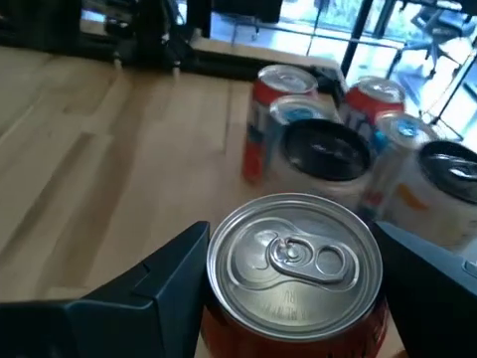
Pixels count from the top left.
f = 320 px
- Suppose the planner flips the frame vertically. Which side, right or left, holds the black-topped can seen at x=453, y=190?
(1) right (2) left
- 1
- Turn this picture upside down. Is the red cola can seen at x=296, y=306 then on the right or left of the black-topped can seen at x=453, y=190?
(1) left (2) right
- 2
